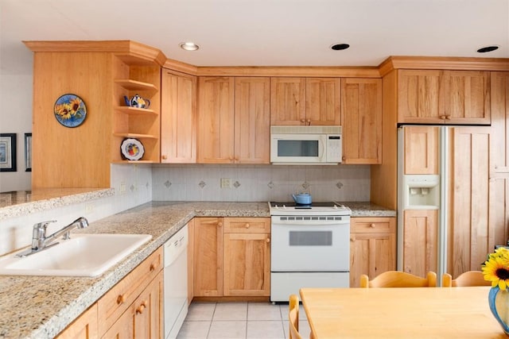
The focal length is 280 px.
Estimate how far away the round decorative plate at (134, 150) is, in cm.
248.4
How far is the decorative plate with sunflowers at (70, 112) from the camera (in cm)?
224.8
